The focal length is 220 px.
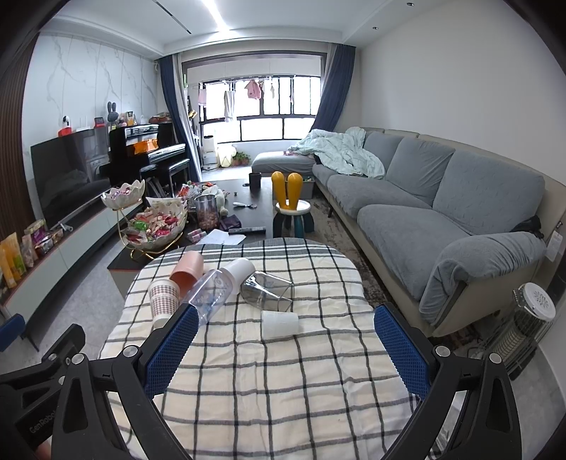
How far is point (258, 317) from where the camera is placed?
0.414 meters

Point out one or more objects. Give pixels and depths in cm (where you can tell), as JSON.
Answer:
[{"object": "grey glass", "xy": [267, 287]}, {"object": "checked tablecloth", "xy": [268, 400], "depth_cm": 26.5}, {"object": "small white cup", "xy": [279, 325], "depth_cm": 35.5}]

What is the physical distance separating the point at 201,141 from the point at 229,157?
0.756 m

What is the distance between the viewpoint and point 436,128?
54.76 inches

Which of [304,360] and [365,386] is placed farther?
[304,360]

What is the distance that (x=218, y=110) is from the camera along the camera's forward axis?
12.223 ft

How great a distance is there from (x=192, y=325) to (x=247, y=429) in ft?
0.820

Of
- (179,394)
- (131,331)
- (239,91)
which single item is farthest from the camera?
(239,91)

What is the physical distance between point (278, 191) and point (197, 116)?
11.726 feet

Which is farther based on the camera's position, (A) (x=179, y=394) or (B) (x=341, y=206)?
(B) (x=341, y=206)

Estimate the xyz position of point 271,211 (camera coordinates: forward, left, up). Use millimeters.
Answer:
(1114, 73, 165)

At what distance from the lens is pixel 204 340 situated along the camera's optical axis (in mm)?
358

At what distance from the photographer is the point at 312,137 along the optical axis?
2819 mm

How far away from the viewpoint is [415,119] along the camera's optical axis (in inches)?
65.51

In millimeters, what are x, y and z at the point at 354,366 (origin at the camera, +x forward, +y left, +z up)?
(310, -115, -206)

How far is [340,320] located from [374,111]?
10.124 ft

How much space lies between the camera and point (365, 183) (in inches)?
60.79

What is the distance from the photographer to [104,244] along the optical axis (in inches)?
63.15
